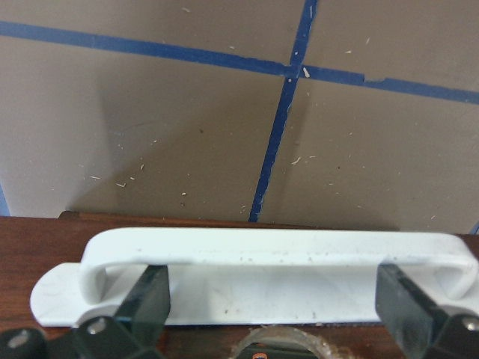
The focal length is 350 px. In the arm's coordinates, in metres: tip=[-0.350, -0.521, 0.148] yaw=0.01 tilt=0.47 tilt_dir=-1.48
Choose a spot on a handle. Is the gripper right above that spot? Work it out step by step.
Handle: pixel (277, 250)
Going straight down, the gripper lands at: (254, 112)
Gap right in the picture ≈ 0.001 m
Gap up in the picture ≈ 0.022 m (as if seen from straight overhead; perspective puts the point's pixel below the landing spot)
Picture right, in the arm's axes = (cos(yaw), sin(yaw)) = (cos(0.01), sin(0.01)) = (1.000, 0.010)
Picture up, in the arm's axes = (-sin(yaw), cos(yaw)) = (-0.010, 1.000)
Move = gap right × picture right + gap up × picture up = 0.001 × (1.000, 0.010) + 0.022 × (-0.010, 1.000) = (0.001, 0.022) m
Goal = tip + move = (-0.350, -0.521) + (0.001, 0.022) = (-0.349, -0.499) m
Distance to move = √(0.001² + 0.022²) = 0.022 m
Lined up (within 0.02 m)? 0.022 ≥ 0.02, so no
